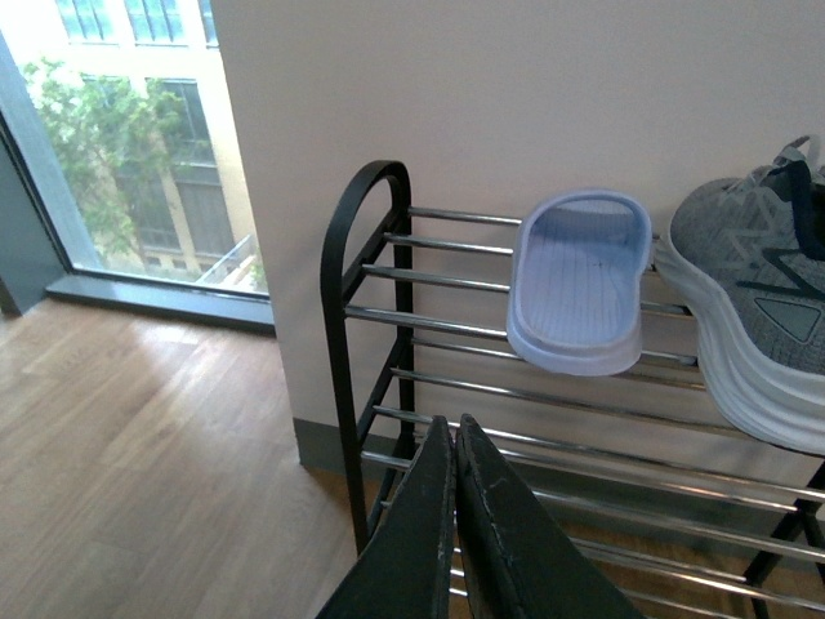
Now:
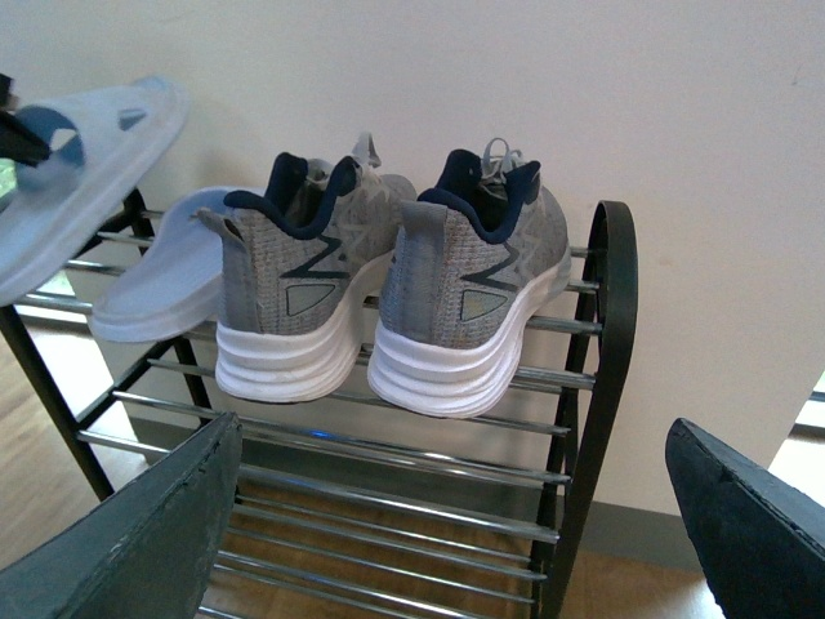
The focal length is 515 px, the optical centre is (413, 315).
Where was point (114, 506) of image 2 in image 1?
on the gripper
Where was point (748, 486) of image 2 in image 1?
on the gripper
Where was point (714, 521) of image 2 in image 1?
on the gripper
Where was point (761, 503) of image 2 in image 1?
on the gripper
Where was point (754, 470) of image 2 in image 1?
on the gripper
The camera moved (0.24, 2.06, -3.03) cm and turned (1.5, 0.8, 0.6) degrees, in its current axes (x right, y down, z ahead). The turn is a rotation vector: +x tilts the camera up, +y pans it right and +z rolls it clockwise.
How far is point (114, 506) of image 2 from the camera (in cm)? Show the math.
Match in image 1: it moves with the camera, so can't triangulate
Depth by eye ≈ 7.0 cm
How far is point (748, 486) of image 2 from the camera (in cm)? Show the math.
Match in image 1: it moves with the camera, so can't triangulate
Depth by eye ≈ 7.7 cm
